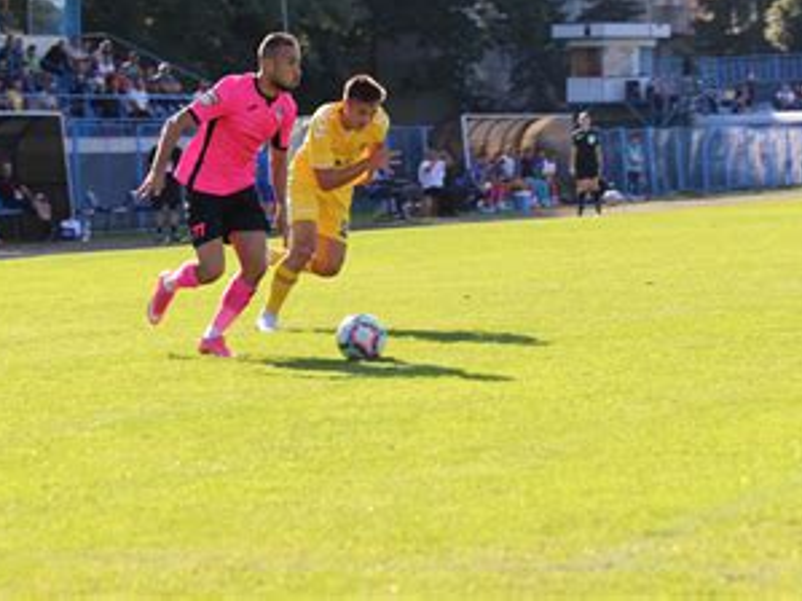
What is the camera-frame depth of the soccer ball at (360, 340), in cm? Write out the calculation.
Edges: (335, 336), (387, 336)
Physical size across the view ≈ 31.2 cm
Apparent size = 387 - 335 = 52 px
Focal length ≈ 1950 px
Depth = focal length × physical size / apparent size = 1950 × 31.2 / 52 = 1170.0 cm
